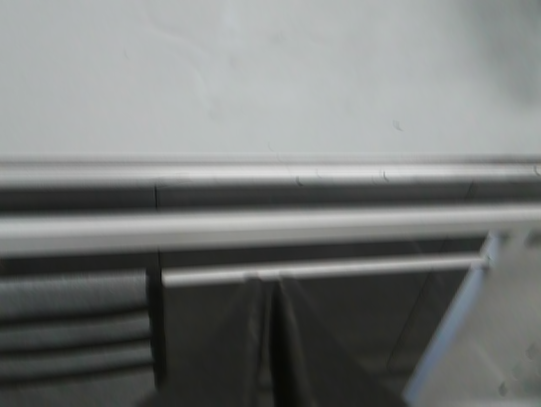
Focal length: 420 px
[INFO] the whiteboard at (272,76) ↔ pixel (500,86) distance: 15.2 cm
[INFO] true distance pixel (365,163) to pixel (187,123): 12.5 cm
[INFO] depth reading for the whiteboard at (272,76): 24.2 cm
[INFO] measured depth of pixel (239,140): 26.3 cm
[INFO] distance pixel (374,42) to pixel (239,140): 9.8 cm
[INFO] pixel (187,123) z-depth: 25.0 cm
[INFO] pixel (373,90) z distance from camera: 25.9 cm
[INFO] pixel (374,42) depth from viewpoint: 24.1 cm
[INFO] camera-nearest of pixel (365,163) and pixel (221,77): pixel (221,77)
